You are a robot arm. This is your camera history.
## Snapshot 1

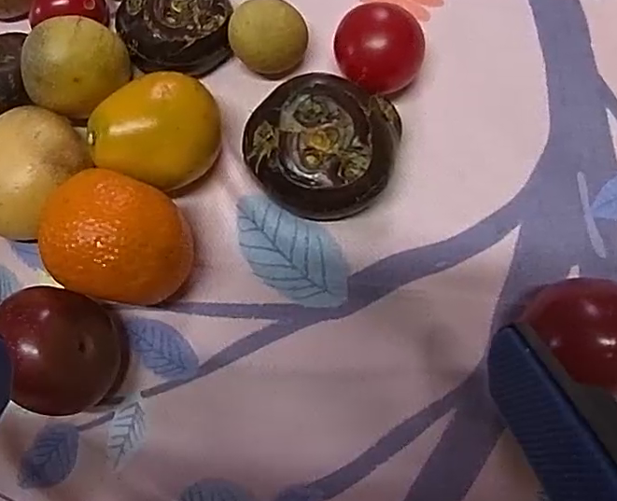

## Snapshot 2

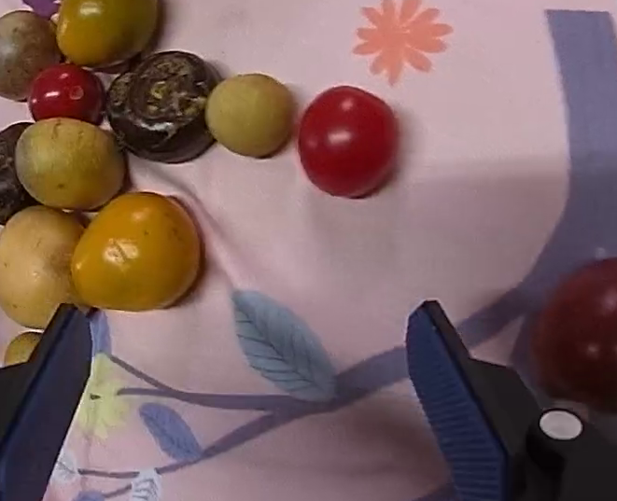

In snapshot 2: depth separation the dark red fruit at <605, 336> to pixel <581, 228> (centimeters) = 3.4
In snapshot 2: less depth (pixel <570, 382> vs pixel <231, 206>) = pixel <570, 382>
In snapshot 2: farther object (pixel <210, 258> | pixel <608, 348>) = pixel <210, 258>
